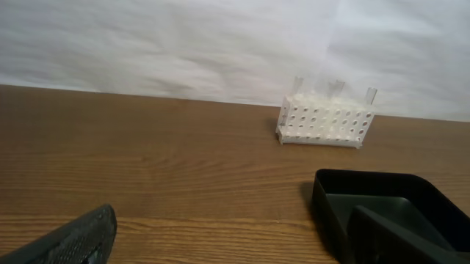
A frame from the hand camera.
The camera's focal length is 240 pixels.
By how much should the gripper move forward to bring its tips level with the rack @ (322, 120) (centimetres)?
about 37 cm
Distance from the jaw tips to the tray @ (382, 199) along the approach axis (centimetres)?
about 22 cm
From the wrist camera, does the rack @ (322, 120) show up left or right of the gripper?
right
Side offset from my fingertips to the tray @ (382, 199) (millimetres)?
right by 233 mm
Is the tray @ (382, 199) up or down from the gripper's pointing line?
down
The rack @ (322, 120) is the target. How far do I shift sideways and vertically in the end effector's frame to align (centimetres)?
right by 17 cm, down by 11 cm
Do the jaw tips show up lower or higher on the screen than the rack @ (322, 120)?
lower
